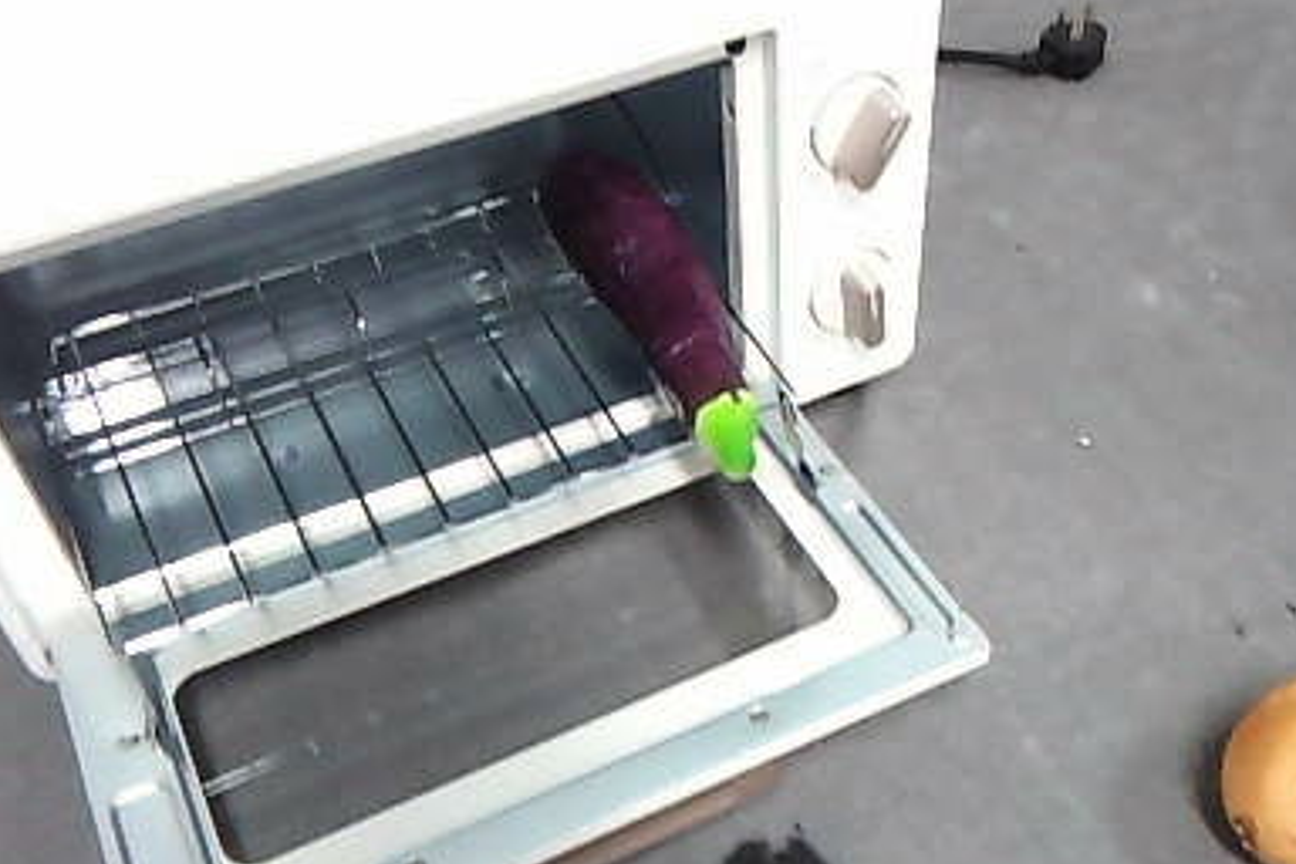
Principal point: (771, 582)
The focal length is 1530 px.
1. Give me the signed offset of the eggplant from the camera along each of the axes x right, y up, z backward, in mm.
-44, 110, -550
